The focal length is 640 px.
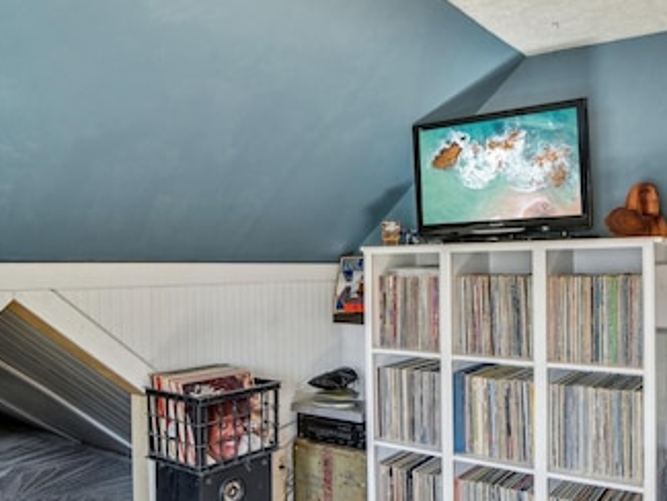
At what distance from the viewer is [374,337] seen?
9.20 ft

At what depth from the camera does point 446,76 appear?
8.51 ft

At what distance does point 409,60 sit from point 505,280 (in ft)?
2.96

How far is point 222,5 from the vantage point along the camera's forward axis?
1.81 metres

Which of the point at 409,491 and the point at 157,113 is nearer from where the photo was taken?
the point at 157,113

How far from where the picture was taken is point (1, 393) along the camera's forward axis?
4549 millimetres

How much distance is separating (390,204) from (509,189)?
846 mm

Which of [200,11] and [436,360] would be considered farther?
[436,360]

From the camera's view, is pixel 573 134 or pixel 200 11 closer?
pixel 200 11

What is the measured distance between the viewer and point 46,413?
14.6 feet

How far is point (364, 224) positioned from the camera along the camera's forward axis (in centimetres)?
320

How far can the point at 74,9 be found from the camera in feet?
5.36

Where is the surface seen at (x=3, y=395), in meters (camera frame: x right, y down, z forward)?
(-2.14, 0.96, 4.58)

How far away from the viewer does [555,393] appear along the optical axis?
7.43ft

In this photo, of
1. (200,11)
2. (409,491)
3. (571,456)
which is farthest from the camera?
(409,491)

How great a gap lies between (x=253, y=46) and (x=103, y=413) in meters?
2.53

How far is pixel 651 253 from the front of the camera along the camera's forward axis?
6.59 feet

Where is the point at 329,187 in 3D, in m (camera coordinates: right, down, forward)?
(0.00, -0.27, 2.77)

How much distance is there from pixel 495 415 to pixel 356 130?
1.24m

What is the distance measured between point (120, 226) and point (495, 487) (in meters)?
1.68

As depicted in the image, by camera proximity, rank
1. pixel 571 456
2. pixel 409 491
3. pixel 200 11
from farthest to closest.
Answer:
1. pixel 409 491
2. pixel 571 456
3. pixel 200 11

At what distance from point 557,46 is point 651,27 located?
15.4 inches

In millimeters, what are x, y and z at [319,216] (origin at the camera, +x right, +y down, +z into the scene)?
(-47, -150, 2925)
